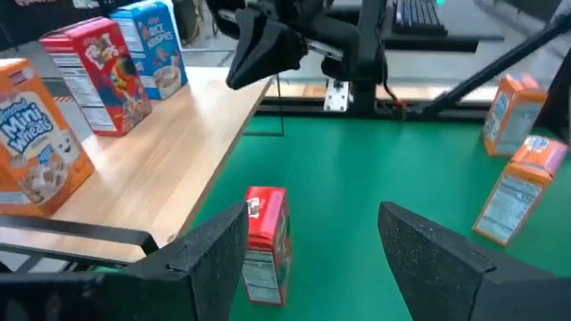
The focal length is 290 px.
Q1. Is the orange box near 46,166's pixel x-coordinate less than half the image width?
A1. yes

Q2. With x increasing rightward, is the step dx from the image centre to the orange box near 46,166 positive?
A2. no

